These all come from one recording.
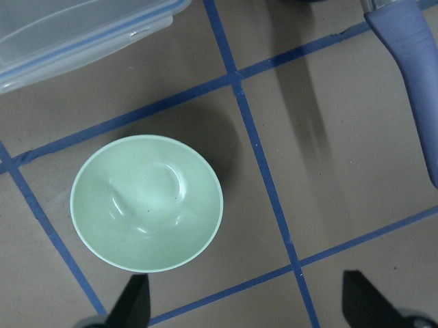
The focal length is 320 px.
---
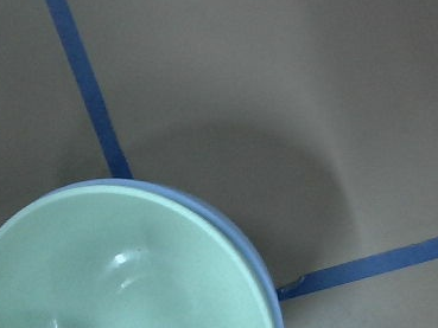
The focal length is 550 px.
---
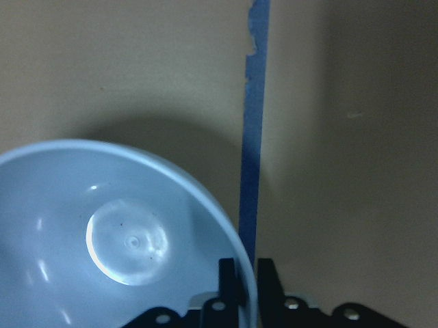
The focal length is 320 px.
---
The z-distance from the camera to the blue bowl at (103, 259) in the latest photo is 7 inches.
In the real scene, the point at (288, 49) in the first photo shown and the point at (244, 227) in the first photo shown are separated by 8 inches, point to point.
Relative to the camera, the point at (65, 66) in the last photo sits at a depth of 6 inches.
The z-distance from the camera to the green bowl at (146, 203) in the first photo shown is 13 inches.
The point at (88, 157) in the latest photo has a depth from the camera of 6 inches.
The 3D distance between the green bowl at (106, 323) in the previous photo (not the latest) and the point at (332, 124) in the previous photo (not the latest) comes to 6 inches.
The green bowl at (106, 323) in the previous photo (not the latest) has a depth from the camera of 11 inches.
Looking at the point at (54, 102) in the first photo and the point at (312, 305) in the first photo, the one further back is the point at (312, 305) in the first photo.
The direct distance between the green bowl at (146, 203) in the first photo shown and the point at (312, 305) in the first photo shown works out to 10 inches.
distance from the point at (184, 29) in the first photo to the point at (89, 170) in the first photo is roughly 6 inches
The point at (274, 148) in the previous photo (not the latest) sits 10 inches from the camera.
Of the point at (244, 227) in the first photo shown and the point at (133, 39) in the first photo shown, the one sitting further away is the point at (244, 227) in the first photo shown.
